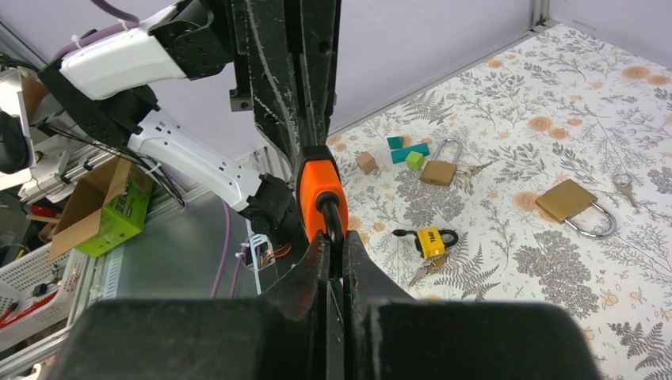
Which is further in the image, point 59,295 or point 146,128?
point 59,295

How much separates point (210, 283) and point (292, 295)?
26.46 inches

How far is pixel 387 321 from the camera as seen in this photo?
0.033 metres

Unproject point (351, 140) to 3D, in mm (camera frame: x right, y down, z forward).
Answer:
(28, -124, 799)

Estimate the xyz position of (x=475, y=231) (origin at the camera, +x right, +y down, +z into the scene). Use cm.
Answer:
(22.3, 6.1, 55.7)

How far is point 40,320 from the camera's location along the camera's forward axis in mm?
901

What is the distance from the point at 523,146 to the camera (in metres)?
0.624

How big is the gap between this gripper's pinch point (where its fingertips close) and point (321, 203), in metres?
0.016

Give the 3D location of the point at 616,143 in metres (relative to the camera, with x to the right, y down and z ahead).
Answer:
(0.462, -0.084, 0.564)

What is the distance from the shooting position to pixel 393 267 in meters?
0.569

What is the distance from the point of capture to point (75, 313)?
768 millimetres

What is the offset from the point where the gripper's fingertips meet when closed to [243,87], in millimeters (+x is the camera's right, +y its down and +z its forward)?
(-68, -95, 97)

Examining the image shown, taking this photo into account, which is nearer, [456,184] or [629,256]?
[629,256]

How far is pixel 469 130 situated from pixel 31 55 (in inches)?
32.46

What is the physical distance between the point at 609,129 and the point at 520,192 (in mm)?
197

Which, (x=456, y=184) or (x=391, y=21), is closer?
(x=456, y=184)

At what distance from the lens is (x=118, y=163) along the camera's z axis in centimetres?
91.3

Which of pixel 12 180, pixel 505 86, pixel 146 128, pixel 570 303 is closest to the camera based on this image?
pixel 570 303

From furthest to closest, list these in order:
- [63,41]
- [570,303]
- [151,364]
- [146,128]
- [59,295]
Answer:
1. [59,295]
2. [63,41]
3. [146,128]
4. [570,303]
5. [151,364]

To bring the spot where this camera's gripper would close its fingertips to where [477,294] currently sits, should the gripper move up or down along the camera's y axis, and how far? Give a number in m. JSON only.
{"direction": "down", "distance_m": 0.128}

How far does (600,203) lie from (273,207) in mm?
510

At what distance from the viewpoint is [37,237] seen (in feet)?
7.454

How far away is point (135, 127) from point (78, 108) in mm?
67

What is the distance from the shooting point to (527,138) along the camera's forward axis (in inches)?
24.90

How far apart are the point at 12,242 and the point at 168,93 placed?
2648mm

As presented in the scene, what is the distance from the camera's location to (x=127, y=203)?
83.1 centimetres

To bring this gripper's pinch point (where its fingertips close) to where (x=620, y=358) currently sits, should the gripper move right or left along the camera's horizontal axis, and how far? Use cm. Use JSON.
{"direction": "right", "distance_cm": 33.1}
